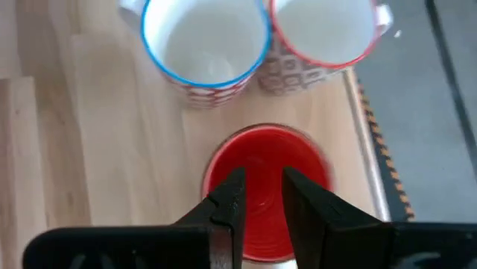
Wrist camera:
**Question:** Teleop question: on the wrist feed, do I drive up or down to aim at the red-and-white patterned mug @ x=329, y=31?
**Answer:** Up

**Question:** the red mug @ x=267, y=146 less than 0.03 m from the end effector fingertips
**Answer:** No

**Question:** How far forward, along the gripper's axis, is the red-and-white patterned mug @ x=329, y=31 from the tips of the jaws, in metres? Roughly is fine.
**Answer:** 0.10 m

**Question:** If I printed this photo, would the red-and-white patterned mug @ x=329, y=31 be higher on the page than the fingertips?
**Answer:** Yes

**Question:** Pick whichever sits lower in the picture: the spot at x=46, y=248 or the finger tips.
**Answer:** The spot at x=46, y=248

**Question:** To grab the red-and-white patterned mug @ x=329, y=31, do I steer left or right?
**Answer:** Right

